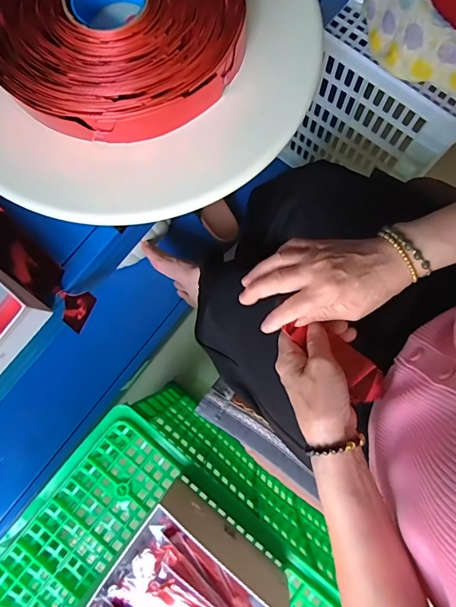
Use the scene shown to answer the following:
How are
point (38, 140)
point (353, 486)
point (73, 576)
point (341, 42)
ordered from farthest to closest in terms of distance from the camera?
point (73, 576)
point (341, 42)
point (38, 140)
point (353, 486)

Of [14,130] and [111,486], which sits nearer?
[14,130]

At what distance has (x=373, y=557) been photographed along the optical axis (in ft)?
1.008

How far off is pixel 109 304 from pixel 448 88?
784 mm

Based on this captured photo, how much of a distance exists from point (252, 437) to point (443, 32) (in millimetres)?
527

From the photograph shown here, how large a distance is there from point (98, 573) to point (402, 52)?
0.803 meters

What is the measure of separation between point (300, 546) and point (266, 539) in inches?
4.83

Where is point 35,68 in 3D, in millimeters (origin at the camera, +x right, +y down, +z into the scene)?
(-175, -217, 366)

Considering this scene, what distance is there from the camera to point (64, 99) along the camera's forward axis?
36.0 cm

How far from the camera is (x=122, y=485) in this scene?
61.7cm

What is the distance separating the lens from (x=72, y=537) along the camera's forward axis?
61.4cm

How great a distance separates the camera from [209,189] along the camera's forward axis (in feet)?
1.289

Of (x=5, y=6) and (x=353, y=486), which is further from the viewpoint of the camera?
(x=5, y=6)

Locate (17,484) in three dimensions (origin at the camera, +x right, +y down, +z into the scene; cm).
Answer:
(-44.1, 37.7, 92.4)

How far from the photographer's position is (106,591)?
527 millimetres

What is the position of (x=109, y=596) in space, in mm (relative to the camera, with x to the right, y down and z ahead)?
(-137, 344, 521)

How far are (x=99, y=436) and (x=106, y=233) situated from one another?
0.345 metres

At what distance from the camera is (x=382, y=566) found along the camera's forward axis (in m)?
0.305

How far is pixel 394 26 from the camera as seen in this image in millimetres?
460

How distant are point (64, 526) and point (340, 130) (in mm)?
774

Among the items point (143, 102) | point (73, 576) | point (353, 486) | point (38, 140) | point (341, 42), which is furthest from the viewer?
point (73, 576)

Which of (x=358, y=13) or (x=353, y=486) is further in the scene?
(x=358, y=13)

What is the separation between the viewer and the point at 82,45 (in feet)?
1.197
